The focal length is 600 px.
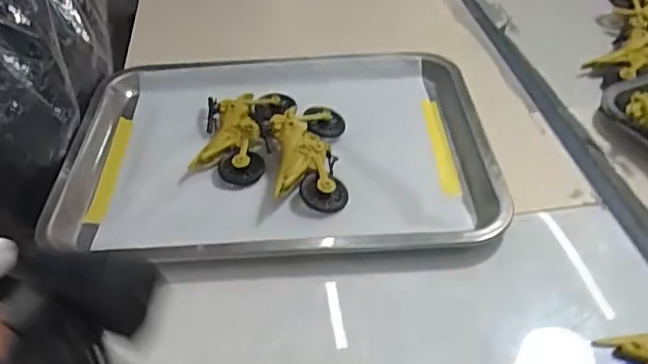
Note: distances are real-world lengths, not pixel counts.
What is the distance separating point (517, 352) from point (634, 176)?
18.5 cm

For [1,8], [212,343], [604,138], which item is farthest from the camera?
[604,138]

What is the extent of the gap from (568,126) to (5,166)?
475mm

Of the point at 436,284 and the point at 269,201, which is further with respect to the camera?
the point at 269,201

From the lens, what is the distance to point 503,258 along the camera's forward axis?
432mm

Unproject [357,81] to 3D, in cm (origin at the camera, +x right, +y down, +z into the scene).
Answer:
(3.3, -10.0, 59.4)

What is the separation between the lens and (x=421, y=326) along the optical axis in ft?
1.37

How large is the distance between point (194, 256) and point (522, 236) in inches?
9.42

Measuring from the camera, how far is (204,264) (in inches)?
16.57

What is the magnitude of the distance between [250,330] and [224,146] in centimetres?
16.3

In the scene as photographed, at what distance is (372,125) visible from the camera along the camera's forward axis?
1.786 ft

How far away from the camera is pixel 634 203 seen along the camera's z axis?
475 mm

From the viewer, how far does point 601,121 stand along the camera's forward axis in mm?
536

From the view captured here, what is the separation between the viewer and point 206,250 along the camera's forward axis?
0.42m

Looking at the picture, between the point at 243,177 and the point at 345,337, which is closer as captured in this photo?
the point at 345,337

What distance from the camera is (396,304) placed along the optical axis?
418 millimetres

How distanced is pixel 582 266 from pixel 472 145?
5.43 inches

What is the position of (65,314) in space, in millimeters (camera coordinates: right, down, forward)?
(-98, 50, 227)

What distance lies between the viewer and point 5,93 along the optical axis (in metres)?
0.44

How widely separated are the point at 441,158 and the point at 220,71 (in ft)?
0.77

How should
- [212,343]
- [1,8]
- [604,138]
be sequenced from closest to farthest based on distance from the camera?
[212,343], [1,8], [604,138]

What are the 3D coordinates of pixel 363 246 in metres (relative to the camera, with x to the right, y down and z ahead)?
(0.028, 0.045, 0.421)

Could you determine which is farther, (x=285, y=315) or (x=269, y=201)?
(x=269, y=201)
